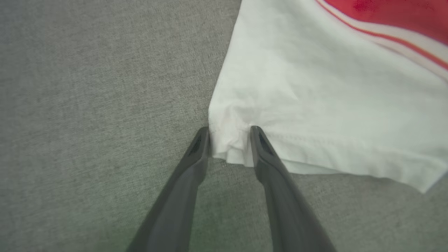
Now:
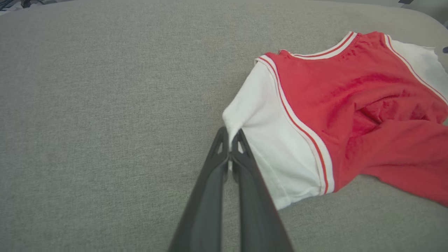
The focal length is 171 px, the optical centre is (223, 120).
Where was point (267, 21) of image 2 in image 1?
out of view
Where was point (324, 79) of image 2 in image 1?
out of view
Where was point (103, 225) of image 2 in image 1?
out of view
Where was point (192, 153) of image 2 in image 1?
[51, 207]
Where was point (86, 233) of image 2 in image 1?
out of view
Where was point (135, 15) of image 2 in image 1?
out of view
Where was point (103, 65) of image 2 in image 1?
out of view
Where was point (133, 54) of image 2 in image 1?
out of view
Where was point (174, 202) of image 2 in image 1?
out of view
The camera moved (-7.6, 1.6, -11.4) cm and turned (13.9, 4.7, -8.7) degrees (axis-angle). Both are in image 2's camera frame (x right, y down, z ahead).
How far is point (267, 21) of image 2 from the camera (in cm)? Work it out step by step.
Same point in image 1: out of view, so can't triangulate
Depth ≈ 28.8 cm
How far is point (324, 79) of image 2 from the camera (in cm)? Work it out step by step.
Same point in image 1: out of view, so can't triangulate
Depth ≈ 23.1 cm
